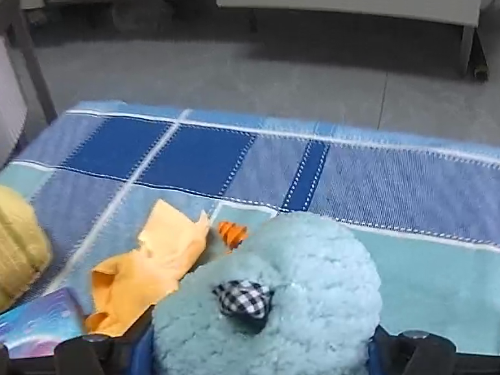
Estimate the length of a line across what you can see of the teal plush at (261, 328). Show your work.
Physical size: about 5.3 cm
Edges: (153, 328), (375, 330)
Size in pixels = sqrt((375 - 153)^2 + (330 - 328)^2) = 222 px
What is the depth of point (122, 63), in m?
1.247
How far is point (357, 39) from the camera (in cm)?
121.3
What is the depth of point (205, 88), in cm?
110.4
